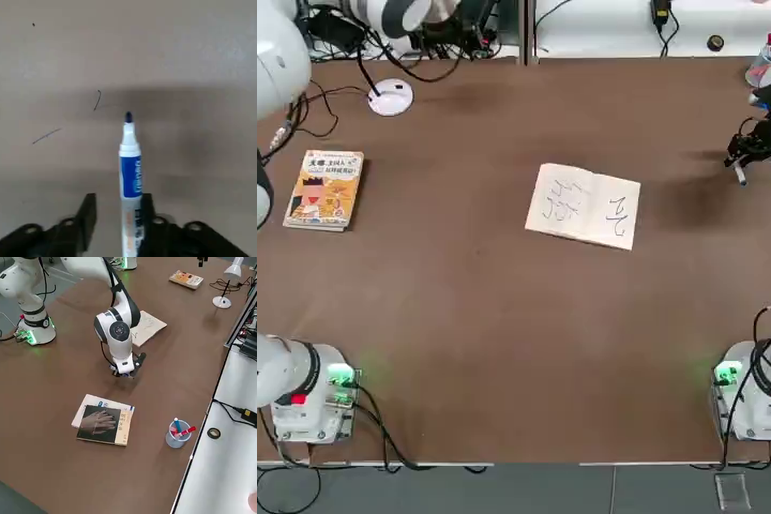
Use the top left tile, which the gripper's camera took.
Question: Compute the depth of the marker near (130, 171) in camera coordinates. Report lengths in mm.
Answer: 130 mm

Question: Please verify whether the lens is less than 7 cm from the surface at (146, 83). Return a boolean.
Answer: false

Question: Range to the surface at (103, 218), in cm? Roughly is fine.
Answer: 23 cm

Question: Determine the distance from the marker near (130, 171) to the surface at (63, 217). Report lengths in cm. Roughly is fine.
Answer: 16 cm

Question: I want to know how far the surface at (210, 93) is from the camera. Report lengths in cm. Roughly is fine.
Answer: 17 cm

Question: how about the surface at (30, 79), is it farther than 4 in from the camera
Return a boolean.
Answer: true

